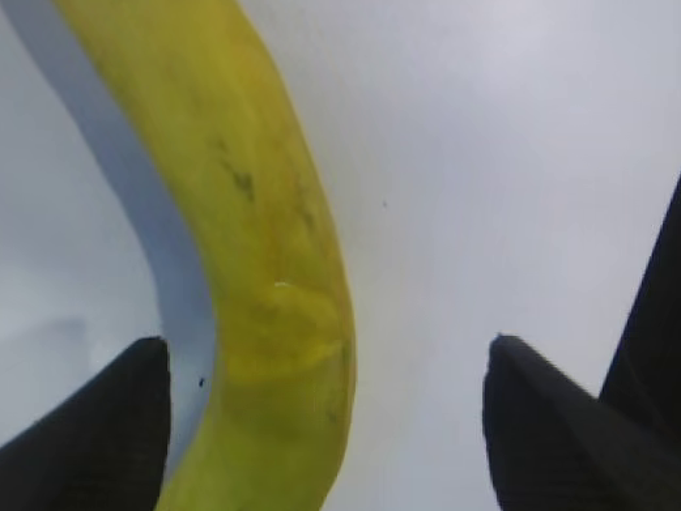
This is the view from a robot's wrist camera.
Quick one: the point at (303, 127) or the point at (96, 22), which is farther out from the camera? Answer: The point at (303, 127)
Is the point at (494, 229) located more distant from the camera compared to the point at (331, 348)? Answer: Yep
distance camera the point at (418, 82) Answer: 169 mm
